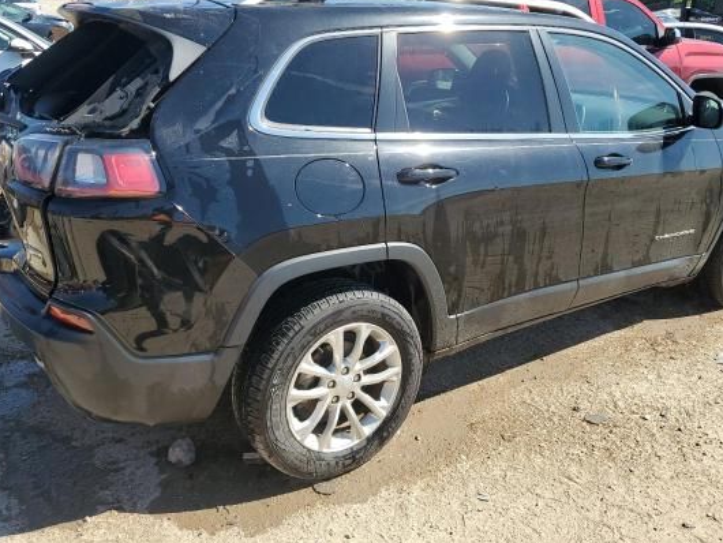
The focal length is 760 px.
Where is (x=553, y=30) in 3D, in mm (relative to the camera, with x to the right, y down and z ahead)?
(889, -1117, 3488)

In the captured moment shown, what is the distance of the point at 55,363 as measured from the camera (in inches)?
102

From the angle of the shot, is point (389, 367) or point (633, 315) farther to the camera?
point (633, 315)

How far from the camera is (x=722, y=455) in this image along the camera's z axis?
319 cm

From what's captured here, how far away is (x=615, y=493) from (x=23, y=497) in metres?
2.26

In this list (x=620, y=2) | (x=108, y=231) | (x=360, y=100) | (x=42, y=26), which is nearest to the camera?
(x=108, y=231)

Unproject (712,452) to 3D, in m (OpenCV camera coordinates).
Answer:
(1.49, 0.76, 3.21)

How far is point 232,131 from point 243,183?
18cm

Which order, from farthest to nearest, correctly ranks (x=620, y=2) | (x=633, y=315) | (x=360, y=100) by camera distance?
(x=620, y=2) > (x=633, y=315) > (x=360, y=100)

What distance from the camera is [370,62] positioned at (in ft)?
9.57

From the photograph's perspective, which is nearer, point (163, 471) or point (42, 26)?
point (163, 471)

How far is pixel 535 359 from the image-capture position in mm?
4081

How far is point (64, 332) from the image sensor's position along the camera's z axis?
2.55 m

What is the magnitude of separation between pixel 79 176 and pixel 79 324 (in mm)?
481

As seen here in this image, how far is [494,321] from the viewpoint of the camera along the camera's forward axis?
11.1ft

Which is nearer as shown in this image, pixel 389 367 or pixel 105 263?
pixel 105 263

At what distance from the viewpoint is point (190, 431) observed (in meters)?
3.36

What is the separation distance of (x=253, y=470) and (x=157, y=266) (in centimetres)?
106

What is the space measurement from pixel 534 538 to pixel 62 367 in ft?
5.70

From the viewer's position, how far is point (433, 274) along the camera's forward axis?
10.0ft

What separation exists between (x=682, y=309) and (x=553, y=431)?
184cm

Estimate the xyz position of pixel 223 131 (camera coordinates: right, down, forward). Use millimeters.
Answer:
(-464, -470, 2558)

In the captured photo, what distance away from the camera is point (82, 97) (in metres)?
2.92
